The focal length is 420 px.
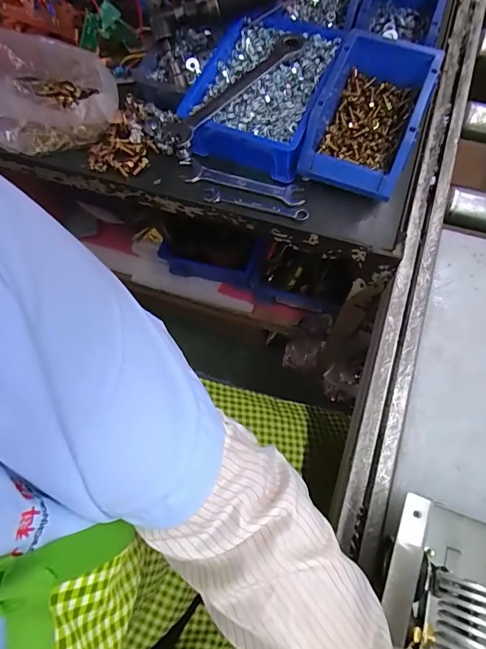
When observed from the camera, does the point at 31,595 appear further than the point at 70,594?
No

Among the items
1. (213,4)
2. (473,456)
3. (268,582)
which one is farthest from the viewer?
(213,4)

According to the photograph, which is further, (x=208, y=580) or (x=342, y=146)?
(x=342, y=146)

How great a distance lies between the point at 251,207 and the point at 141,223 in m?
0.453

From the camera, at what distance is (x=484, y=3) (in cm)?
58.2

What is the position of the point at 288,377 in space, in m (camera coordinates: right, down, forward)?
(0.133, 0.149, 1.195)

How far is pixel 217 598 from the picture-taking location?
0.264 metres

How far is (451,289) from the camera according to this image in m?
0.453

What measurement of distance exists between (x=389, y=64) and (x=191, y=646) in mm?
704

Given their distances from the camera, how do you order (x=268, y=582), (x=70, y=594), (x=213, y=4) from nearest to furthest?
1. (x=70, y=594)
2. (x=268, y=582)
3. (x=213, y=4)

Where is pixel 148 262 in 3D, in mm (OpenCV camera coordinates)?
(-200, -133, 898)

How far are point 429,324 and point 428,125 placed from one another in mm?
266

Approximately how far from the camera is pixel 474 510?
384mm

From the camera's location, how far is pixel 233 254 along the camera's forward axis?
78.0 centimetres

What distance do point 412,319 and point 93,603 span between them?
37.2 centimetres

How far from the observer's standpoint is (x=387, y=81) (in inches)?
19.36

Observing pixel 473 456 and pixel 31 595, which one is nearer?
pixel 31 595

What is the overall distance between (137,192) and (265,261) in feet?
1.215

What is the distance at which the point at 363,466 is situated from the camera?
0.405 metres

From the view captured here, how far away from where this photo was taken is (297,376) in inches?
46.61

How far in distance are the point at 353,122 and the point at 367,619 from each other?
495 mm

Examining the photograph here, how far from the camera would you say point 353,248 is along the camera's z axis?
1.528ft

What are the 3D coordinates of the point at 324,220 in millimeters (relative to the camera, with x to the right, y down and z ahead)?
(95, -122, 476)
